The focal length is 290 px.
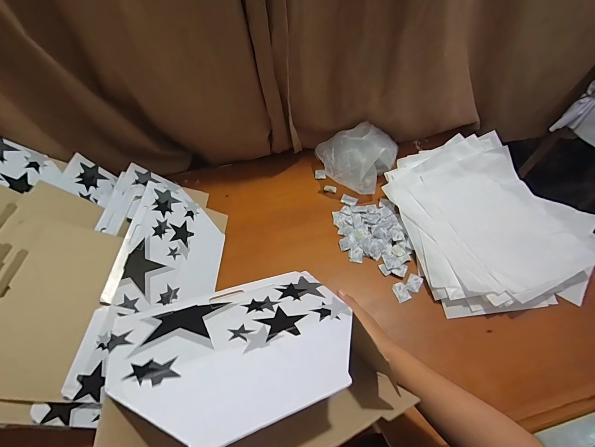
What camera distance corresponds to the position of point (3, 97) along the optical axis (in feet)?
1.722

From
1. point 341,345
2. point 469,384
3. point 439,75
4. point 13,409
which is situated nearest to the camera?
point 341,345

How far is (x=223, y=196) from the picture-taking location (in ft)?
2.605

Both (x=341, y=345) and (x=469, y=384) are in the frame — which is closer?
(x=341, y=345)

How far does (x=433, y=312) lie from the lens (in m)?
0.601

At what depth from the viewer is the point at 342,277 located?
66.5 cm

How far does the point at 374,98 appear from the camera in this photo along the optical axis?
71.7cm

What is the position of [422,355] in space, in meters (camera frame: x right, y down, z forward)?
(0.247, 0.261, 0.580)

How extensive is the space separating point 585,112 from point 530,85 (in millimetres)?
182

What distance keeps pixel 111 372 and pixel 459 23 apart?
0.814m

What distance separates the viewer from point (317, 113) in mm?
753

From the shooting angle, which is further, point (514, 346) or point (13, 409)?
point (514, 346)

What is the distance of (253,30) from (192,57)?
131mm

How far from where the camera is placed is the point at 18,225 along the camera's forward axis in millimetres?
510

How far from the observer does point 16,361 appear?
1.428ft

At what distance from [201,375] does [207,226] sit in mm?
457

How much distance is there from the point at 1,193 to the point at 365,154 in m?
0.739

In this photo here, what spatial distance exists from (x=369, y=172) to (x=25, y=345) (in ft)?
2.398

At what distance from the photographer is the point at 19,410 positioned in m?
0.416

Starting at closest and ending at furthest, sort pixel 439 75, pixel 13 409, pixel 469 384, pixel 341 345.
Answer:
pixel 341 345 → pixel 13 409 → pixel 469 384 → pixel 439 75

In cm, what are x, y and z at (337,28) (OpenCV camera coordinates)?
(8.0, -39.3, 59.3)

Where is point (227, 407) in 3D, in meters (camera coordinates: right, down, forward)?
(-0.063, 0.166, 0.265)
